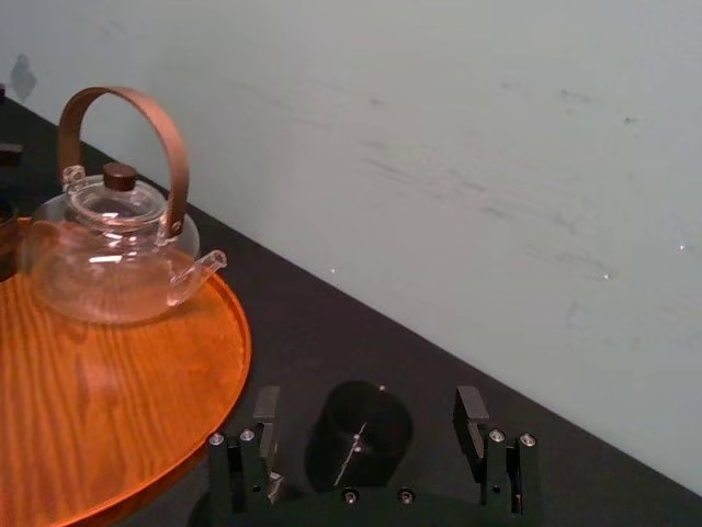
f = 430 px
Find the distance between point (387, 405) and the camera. about 33.3 centimeters
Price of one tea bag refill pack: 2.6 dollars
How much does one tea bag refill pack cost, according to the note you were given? 2.6 dollars
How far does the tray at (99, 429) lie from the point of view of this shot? about 29.1 centimeters
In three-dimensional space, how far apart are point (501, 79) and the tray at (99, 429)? about 43.5 centimeters
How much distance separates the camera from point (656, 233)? about 38.1 centimeters
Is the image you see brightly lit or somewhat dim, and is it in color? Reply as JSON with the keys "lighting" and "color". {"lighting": "somewhat dim", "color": true}
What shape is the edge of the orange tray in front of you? Round, curved
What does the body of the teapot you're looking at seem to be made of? Clear glass
